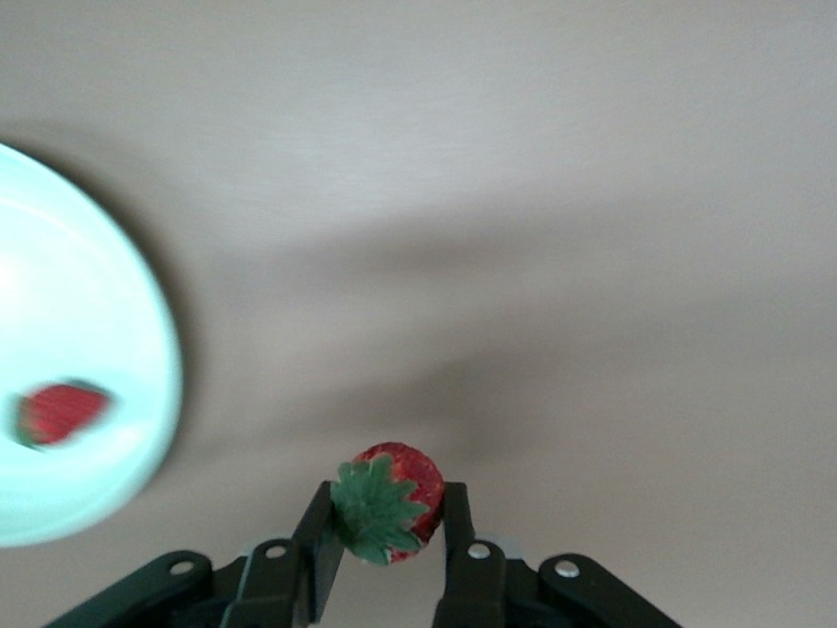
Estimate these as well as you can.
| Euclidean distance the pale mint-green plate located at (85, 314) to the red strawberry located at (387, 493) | 19.7 cm |
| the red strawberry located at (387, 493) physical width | 3.2 cm |
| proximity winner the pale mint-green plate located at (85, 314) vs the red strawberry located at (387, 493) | the red strawberry |
